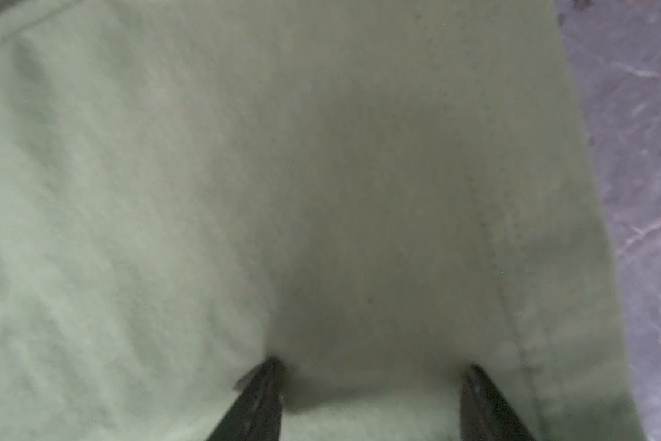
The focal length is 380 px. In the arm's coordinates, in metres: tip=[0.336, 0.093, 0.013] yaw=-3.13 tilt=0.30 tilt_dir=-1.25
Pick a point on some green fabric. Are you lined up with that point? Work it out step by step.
Green fabric: pixel (251, 148)
Spot straight below the gripper: (367, 379)
Error right in the image ≈ -0.024 m
Error up in the image ≈ 0.055 m
Image right, in the arm's axes = (cos(yaw), sin(yaw)) = (cos(-3.13), sin(-3.13)) = (-1.000, -0.012)
Image up, in the arm's axes = (-sin(yaw), cos(yaw)) = (0.012, -1.000)
Move = error right × image right + error up × image up = -0.024 × (-1.000, -0.012) + 0.055 × (0.012, -1.000) = (0.025, -0.055) m
Goal = tip + move = (0.336, 0.093) + (0.025, -0.055) = (0.361, 0.038) m
Distance to move = √(0.025² + (-0.055)²) = 0.060 m
Lined up (within 0.02 m)? 0.060 ≥ 0.02, so no
